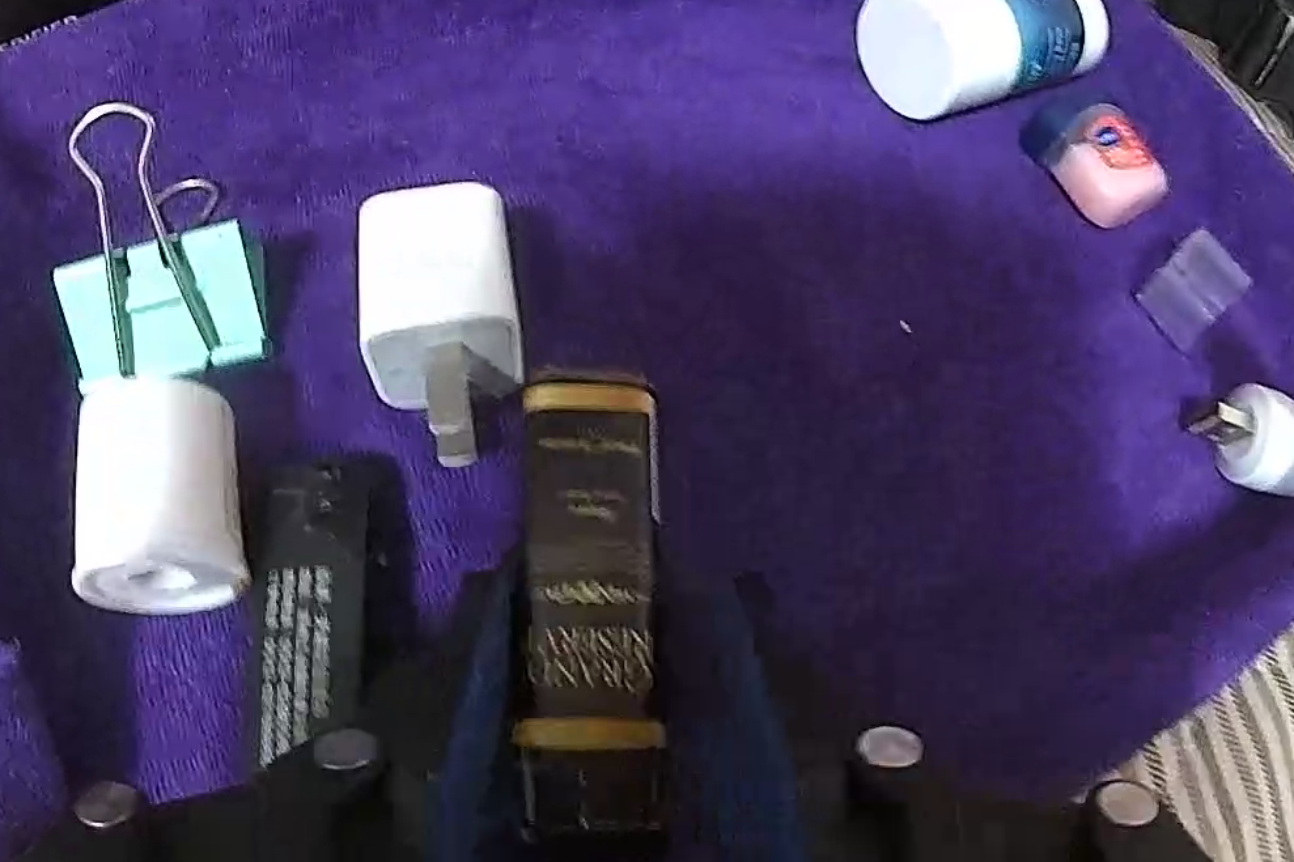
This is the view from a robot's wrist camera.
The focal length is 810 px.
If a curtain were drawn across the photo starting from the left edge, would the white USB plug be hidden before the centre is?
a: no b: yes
b
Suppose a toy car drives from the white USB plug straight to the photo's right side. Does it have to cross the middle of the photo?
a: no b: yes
b
